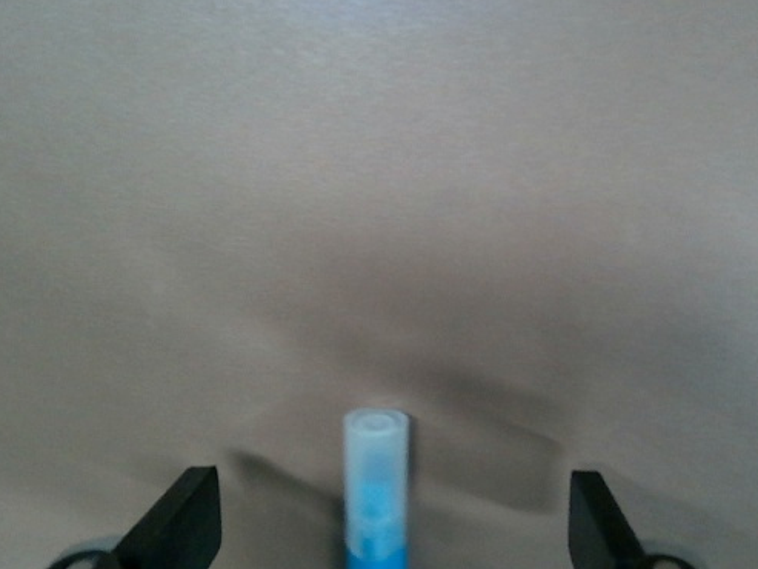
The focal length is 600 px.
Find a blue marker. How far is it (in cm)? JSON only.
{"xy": [377, 434], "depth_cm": 14.9}
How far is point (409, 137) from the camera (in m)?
0.14
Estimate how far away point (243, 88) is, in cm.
13.9
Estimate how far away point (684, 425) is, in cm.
14.9
